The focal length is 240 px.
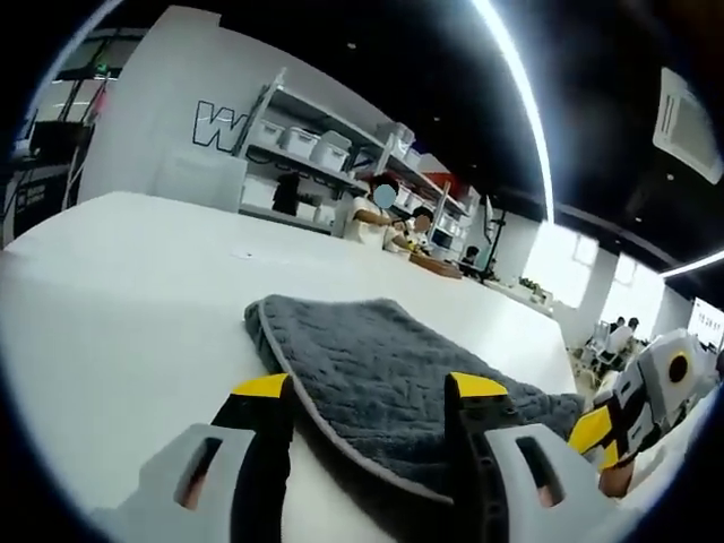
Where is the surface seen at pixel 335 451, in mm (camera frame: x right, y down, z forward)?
(-19, 107, 112)

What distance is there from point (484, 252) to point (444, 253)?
2.402 meters

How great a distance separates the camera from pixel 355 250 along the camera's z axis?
1059 millimetres

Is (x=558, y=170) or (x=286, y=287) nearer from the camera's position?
(x=286, y=287)

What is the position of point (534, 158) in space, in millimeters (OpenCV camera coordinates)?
(2496, -1668, 2618)

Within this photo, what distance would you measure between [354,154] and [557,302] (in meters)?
4.999

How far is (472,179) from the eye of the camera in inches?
168.45

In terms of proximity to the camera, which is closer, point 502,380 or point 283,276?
point 502,380

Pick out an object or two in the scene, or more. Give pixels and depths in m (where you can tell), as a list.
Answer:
- white bench [125, 294]
- grey towel [385, 379]: 0.178 m

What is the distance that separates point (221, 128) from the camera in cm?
180.3

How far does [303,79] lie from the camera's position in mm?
2081

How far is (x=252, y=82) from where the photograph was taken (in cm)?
174.8

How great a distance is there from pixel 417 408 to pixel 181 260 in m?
0.356

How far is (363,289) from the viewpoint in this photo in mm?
502

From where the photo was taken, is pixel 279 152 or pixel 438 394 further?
pixel 279 152

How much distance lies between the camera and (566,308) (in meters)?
3.826

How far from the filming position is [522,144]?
2448mm

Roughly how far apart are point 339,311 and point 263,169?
8.499ft
